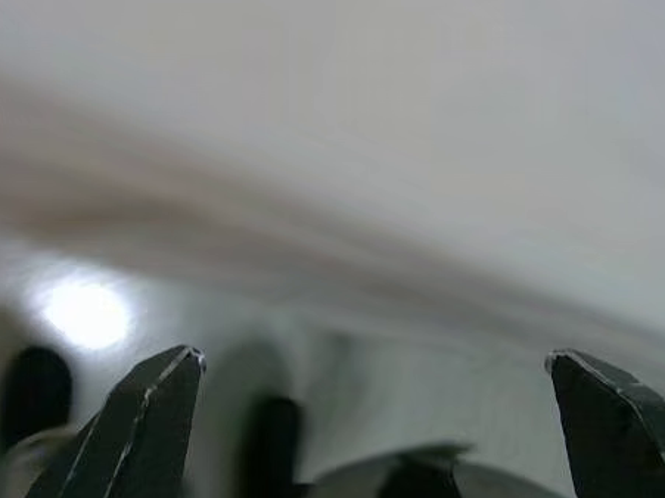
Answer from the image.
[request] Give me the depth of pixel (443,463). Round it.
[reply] 40 centimetres
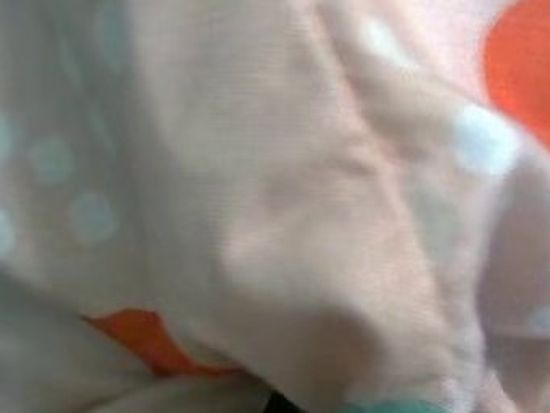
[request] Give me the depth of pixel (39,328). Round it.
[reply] 11 centimetres
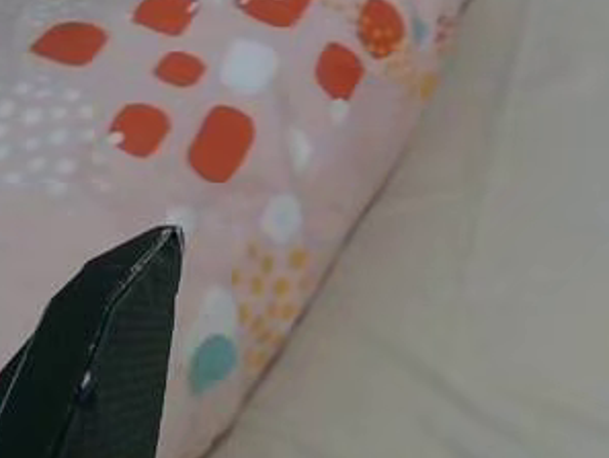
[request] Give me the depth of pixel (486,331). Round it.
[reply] 41 centimetres
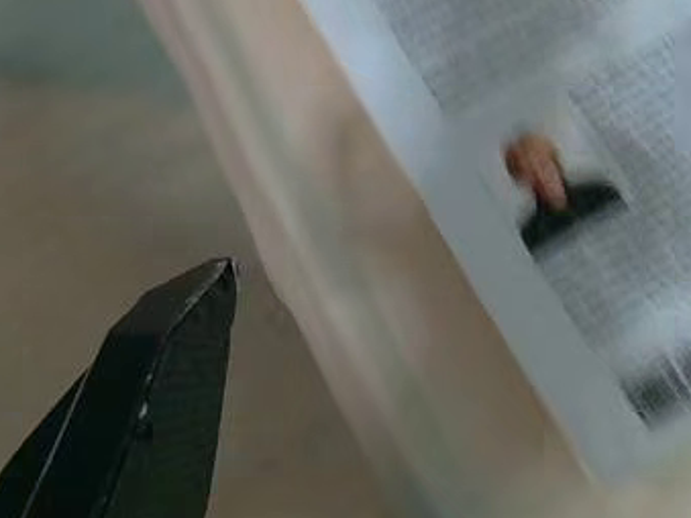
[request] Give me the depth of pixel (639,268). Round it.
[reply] 21 centimetres
